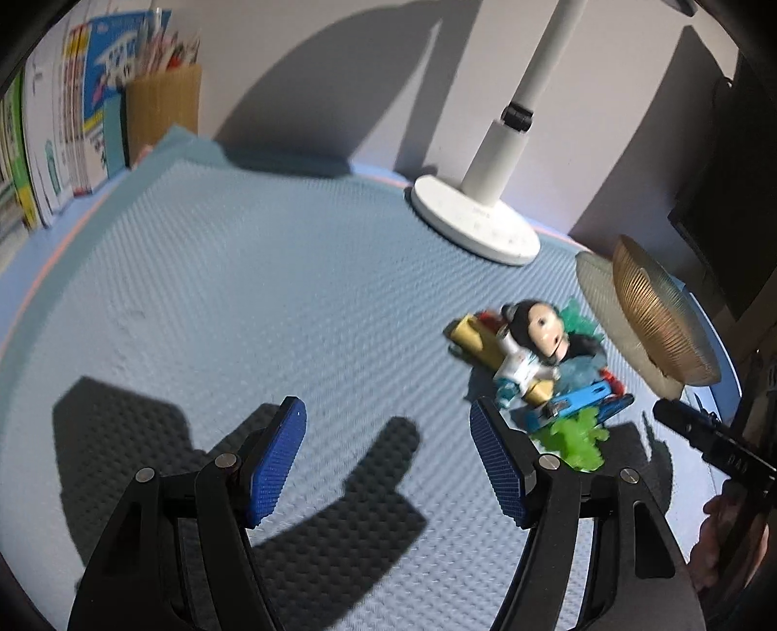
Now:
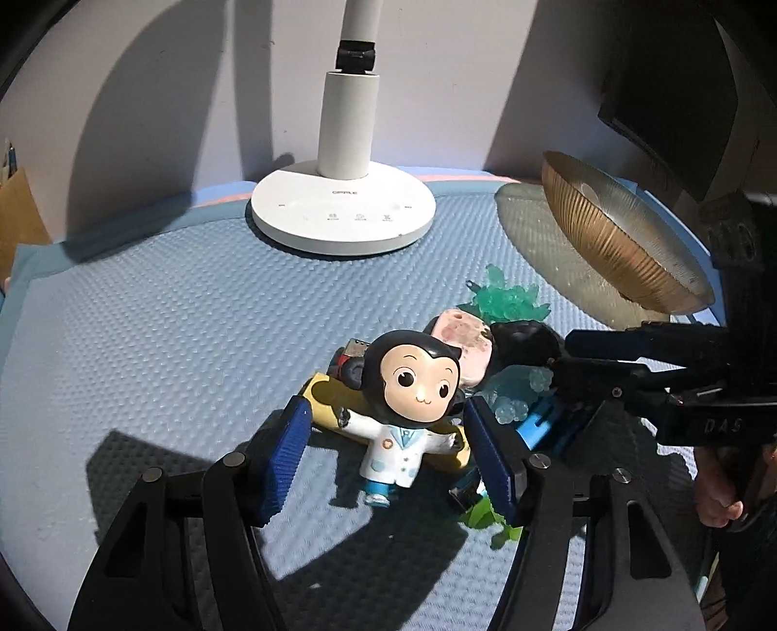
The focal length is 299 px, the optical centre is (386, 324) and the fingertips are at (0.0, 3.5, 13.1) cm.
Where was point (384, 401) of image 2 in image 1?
[525, 332]
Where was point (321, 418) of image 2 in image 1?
[465, 341]
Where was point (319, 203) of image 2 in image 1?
[466, 212]
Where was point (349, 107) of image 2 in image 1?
[504, 152]
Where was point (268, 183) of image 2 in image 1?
[426, 181]
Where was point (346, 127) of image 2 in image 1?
[495, 166]
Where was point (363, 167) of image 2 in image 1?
[494, 200]
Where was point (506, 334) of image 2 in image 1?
[577, 340]
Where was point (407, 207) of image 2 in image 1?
[523, 240]
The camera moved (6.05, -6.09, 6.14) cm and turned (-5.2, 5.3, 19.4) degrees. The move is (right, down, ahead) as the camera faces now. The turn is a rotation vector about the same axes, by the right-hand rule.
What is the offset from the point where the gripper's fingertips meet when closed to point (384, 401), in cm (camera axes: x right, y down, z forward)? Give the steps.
Match in image 1: (525, 332)
Lens distortion: small
Corrected for the turn = (525, 332) rotated by (5.2, -5.3, -19.4) degrees = (485, 265)
Parallax in y = 265 − 401 = -136 px
Pixels from centre = 265 − 324 = -59 px
Depth = (focal length × move down − pixels from centre × move ahead) ÷ parallax = (299 × (-6.09) − (-59) × 6.14) ÷ (-136) = (-1820.91 − (-362.26)) ÷ (-136) = -1458.65 ÷ (-136) = 10.7 cm
Right of the camera = (x − centre x) × depth ÷ focal length = (384 − 386) × 10.7 ÷ 299 = -0.1 cm
Down from the camera = (y − centre y) × depth ÷ focal length = (401 − 324) × 10.7 ÷ 299 = 2.8 cm
Offset = (right, down, depth) − fingertips = (-0.1, 2.8, 10.7) − (0.0, 3.5, 13.1) = (-0.1, -0.7, -2.4) cm
Would closing now pinch that exact spot? maybe
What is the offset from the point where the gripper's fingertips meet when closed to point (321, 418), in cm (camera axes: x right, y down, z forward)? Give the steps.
Match in image 1: (465, 341)
Lens distortion: small
Corrected for the turn = (465, 341) rotated by (5.2, -5.3, -19.4) degrees = (433, 292)
Parallax in y = 292 − 418 = -126 px
Pixels from centre = 292 − 324 = -32 px
Depth = (focal length × move down − pixels from centre × move ahead) ÷ parallax = (299 × (-6.09) − (-32) × 6.14) ÷ (-126) = (-1820.91 − (-196.48)) ÷ (-126) = -1624.43 ÷ (-126) = 12.9 cm
Right of the camera ≈ -3.0 cm
Down from the camera ≈ 4.3 cm
Offset = (right, down, depth) − fingertips = (-3.0, 4.3, 12.9) − (0.0, 3.5, 13.1) = (-3.0, 0.8, -0.2) cm
Would closing now pinch that exact spot? maybe
